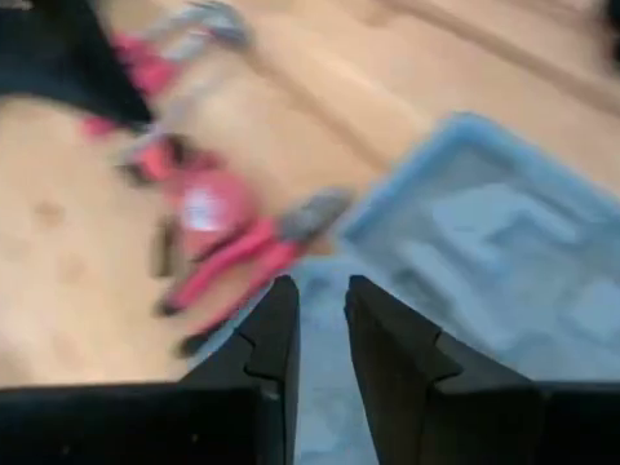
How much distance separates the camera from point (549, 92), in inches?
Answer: Looks like 10.9 in.
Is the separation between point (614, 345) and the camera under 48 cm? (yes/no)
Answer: yes
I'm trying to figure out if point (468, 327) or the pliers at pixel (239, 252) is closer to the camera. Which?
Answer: The closer one is point (468, 327).
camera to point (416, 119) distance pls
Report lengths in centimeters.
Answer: I'd estimate 29.9 cm.
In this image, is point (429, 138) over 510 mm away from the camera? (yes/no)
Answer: no
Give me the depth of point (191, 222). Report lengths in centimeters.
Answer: It's roughly 31.8 cm from the lens.
